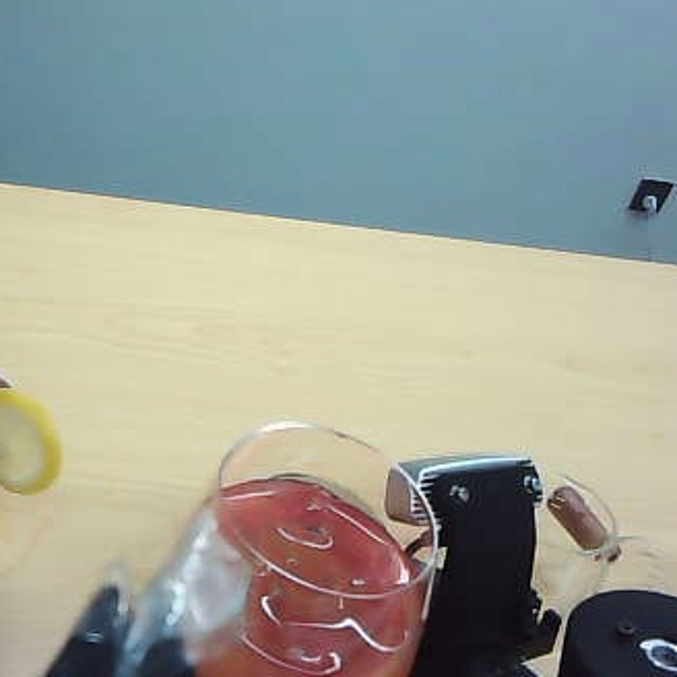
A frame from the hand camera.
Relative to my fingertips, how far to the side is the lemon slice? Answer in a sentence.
The side-to-side move that centers the gripper on the lemon slice is 3.3 inches left.
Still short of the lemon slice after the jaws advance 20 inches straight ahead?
No
